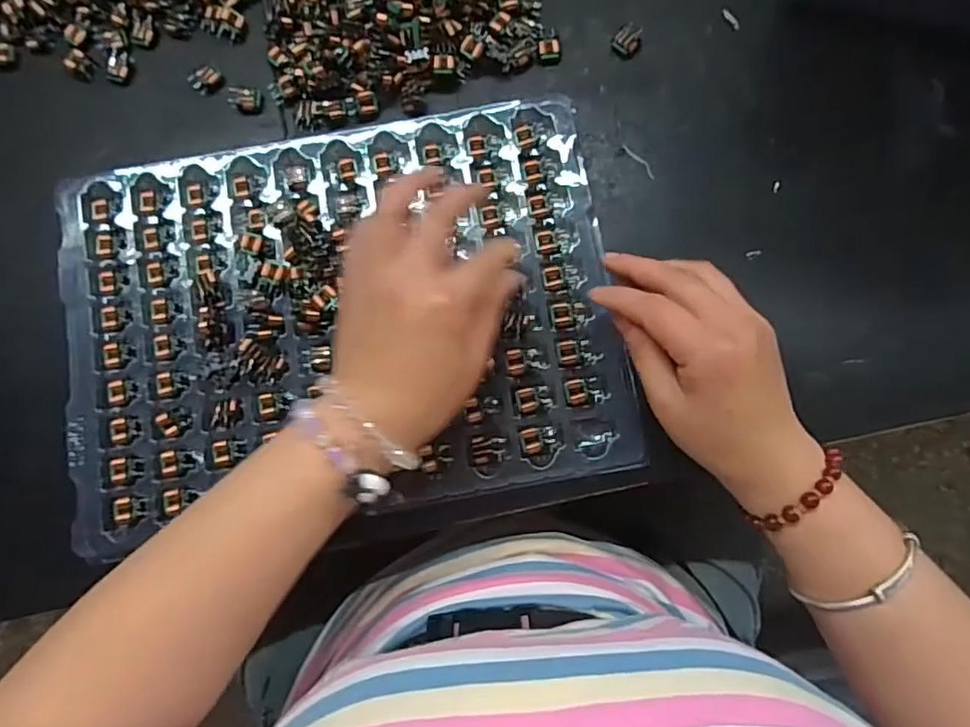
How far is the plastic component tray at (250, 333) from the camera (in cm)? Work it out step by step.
Edge pixels: (64, 444), (622, 344)
Physical size ≈ 34.8 cm
Size in pixels = sqrt((622 - 64)^2 + (444 - 344)^2) = 567 px
Focal length ≈ 580 px
Depth = focal length * physical size / size in pixels = 580 * 34.8 / 567 = 35.6 cm
